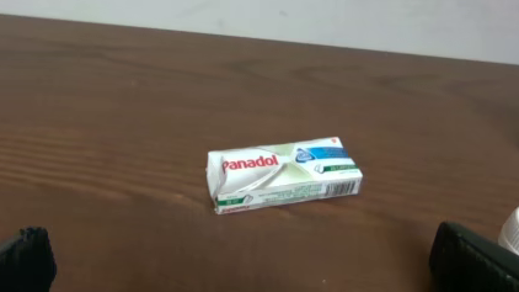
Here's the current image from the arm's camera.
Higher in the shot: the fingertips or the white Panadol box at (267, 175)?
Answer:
The white Panadol box at (267, 175)
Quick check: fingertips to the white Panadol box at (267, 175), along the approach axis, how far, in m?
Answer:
0.189 metres
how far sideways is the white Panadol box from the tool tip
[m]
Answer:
Right 0.027 metres
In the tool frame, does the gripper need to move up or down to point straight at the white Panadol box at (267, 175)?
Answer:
Down
